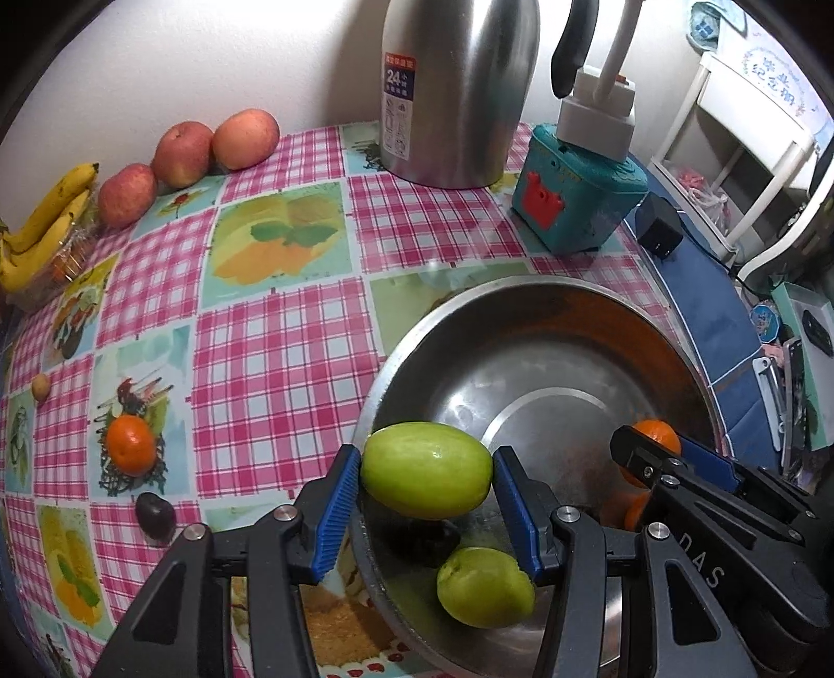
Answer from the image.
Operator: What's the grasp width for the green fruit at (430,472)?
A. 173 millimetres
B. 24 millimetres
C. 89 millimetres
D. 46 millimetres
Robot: D
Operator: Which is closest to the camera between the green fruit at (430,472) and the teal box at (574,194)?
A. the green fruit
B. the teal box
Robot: A
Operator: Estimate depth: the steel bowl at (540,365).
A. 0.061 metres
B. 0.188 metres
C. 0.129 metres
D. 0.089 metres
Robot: B
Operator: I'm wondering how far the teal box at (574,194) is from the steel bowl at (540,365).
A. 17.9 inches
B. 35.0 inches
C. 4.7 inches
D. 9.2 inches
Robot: C
